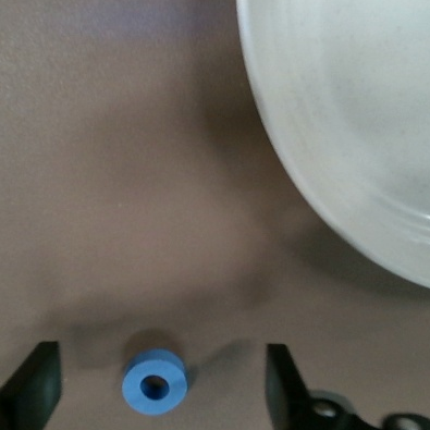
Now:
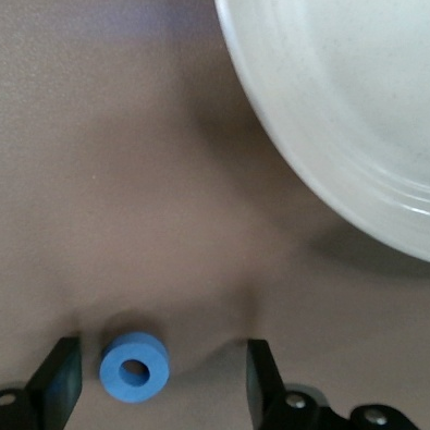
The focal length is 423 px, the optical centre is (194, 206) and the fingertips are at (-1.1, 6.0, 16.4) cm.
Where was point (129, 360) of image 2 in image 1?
[149, 375]
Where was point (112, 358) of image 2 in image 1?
[134, 374]
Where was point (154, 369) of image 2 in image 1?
[173, 384]
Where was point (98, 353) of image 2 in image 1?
[119, 369]
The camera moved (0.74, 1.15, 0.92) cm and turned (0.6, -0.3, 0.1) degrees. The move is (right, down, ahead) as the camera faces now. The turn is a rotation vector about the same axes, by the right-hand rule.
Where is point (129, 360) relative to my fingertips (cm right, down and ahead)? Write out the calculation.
In image 1: (149, 375)
Lens distortion: small
With the camera's turn undone = (149, 375) rotated by (-0.6, 0.3, -0.1) degrees = (151, 380)
Disparity in x = 151 - 129 = 22 px
Pixels from centre = 151 - 194 = -43 px
Depth = (focal length * move right - pixels from centre * move ahead) / disparity = (423 * 0.74 - (-43) * 0.92) / 22 = (313.02 - (-39.56)) / 22 = 352.58 / 22 = 16.0 cm
Right of the camera = (x - centre x) * depth / focal length = (129 - 194) * 16.0 / 423 = -2.5 cm
Down from the camera = (y - centre y) * depth / focal length = (360 - 206) * 16.0 / 423 = 5.8 cm
From the fingertips = (right, down, depth) - fingertips = (-2.5, 5.8, 16.0) - (-1.1, 6.0, 16.4) = (-1.4, -0.2, -0.4) cm
Is that point where the fingertips would close? yes
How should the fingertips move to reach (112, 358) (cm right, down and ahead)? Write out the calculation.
In image 1: (134, 374)
Lens distortion: small
With the camera's turn undone = (134, 374) rotated by (-0.6, 0.3, -0.1) degrees = (136, 379)
Disparity in x = 136 - 112 = 24 px
Pixels from centre = 136 - 194 = -58 px
Depth = (focal length * move right - pixels from centre * move ahead) / disparity = (423 * 0.74 - (-58) * 0.92) / 24 = (313.02 - (-53.36)) / 24 = 366.38 / 24 = 15.3 cm
Right of the camera = (x - centre x) * depth / focal length = (112 - 194) * 15.3 / 423 = -3.0 cm
Down from the camera = (y - centre y) * depth / focal length = (358 - 206) * 15.3 / 423 = 5.5 cm
From the fingertips = (right, down, depth) - fingertips = (-3.0, 5.5, 15.3) - (-1.1, 6.0, 16.4) = (-1.9, -0.5, -1.1) cm
Is that point where the fingertips would close? yes
